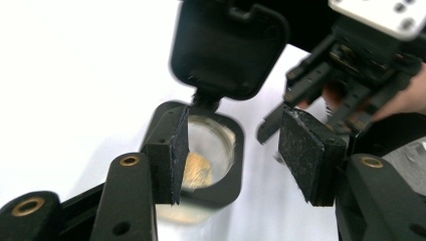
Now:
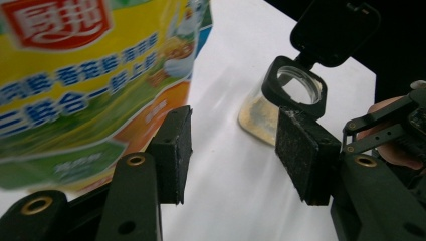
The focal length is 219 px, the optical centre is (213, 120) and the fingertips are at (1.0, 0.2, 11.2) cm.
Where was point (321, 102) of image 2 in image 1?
[234, 170]
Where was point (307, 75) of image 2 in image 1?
[214, 122]
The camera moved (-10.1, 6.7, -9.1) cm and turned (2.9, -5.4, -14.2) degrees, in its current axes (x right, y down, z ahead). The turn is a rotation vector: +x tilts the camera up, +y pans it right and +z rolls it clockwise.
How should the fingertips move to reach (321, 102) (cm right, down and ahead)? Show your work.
Match in image 1: (234, 170)
Lens distortion: small
Without the rotation = (234, 170) rotated by (-2.9, 5.4, 14.2) degrees = (241, 189)
Disparity in y = 189 - 102 = 87 px
Pixels from centre = 189 - 120 = 69 px
Depth = (focal length * move down - pixels from centre * move ahead) / disparity = (219 * 6.7 - 69 * (-9.1)) / 87 = (1467.3 - (-627.9)) / 87 = 2095.2 / 87 = 24.1 cm
Right of the camera = (x - centre x) * depth / focal length = (321 - 213) * 24.1 / 219 = 11.9 cm
Down from the camera = (y - centre y) * depth / focal length = (102 - 120) * 24.1 / 219 = -2.0 cm
Offset = (right, down, depth) - fingertips = (11.9, -2.0, 24.1) - (1.0, 0.2, 11.2) = (10.9, -2.2, 12.9) cm
Would closing now pinch that exact spot? no
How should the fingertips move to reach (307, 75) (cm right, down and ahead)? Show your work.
Match in image 1: (214, 122)
Lens distortion: small
Without the rotation = (214, 122) rotated by (-2.9, 5.4, 14.2) degrees = (233, 136)
Disparity in x = 233 - 307 = -74 px
Pixels from centre = 233 - 213 = 20 px
Depth = (focal length * move right - pixels from centre * move ahead) / disparity = (219 * (-10.1) - 20 * (-9.1)) / (-74) = (-2211.9 - (-182)) / (-74) = -2029.9 / (-74) = 27.4 cm
Right of the camera ≈ 11.9 cm
Down from the camera ≈ -5.7 cm
Offset = (right, down, depth) - fingertips = (11.9, -5.7, 27.4) - (1.0, 0.2, 11.2) = (10.9, -5.9, 16.2) cm
Would closing now pinch that exact spot? no
